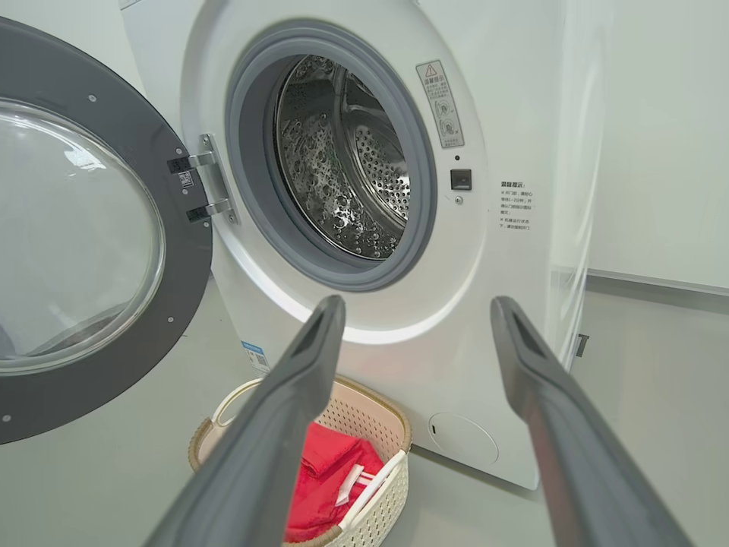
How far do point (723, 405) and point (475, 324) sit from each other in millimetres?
550

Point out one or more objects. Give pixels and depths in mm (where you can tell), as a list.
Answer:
- grey rubber ring (252, 191)
- metal hinge (206, 187): 590 mm
- perforated steel drum (351, 167)

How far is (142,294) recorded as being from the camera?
51.8 cm

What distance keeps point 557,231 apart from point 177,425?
2.680ft

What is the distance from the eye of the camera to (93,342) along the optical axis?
47.8cm

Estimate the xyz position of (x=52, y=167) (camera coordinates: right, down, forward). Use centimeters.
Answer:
(-34.2, -11.5, 44.0)

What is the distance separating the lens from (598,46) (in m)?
0.42

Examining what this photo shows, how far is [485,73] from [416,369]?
36.0 cm

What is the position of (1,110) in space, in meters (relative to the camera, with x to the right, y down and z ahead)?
(-0.374, -0.168, 0.415)

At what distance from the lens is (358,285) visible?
1.708 ft

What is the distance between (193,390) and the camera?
2.930 feet

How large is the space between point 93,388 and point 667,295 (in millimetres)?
1203

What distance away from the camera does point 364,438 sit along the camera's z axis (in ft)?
1.93

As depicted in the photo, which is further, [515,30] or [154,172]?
[154,172]

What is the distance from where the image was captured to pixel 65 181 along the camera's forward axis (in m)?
0.45

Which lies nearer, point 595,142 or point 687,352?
point 595,142

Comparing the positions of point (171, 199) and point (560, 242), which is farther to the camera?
point (171, 199)

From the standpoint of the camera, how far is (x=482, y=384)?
452mm
